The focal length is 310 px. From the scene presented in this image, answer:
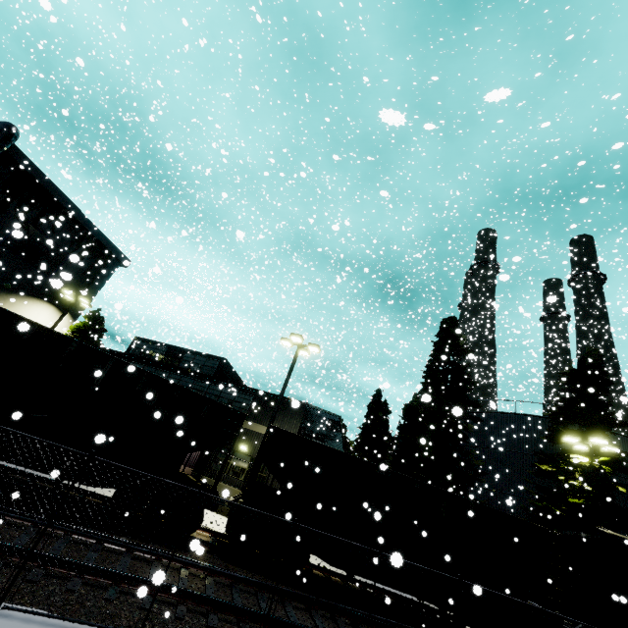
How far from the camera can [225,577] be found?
815cm

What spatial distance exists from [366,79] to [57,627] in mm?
11667

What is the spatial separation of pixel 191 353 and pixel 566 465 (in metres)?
28.8

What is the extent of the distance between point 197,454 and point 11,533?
1751 centimetres

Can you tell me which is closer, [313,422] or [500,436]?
[313,422]

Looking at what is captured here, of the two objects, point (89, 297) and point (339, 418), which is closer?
point (89, 297)

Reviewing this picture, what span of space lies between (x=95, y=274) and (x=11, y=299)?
17011 millimetres

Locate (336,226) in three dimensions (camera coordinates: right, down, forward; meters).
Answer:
(0.39, -1.54, 5.52)

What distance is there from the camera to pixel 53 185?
76.1 ft

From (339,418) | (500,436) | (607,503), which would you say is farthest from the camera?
(339,418)

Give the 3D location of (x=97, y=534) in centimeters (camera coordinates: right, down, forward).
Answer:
(-519, 529, 754)

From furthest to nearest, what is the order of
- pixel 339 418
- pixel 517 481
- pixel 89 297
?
pixel 339 418 → pixel 89 297 → pixel 517 481

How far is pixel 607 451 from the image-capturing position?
17.6 m

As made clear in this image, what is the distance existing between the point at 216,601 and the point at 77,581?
2.59 m

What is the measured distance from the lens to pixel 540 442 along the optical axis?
79.0 feet

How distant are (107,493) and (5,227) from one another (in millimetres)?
20166

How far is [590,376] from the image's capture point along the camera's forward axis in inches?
806

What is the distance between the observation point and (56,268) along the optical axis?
82.7 ft

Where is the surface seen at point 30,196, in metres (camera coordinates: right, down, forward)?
(-20.52, -8.50, 22.77)

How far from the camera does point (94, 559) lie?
674cm

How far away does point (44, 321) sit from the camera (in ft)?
81.9

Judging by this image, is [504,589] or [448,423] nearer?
[504,589]

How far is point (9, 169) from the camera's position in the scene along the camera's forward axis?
69.2 feet
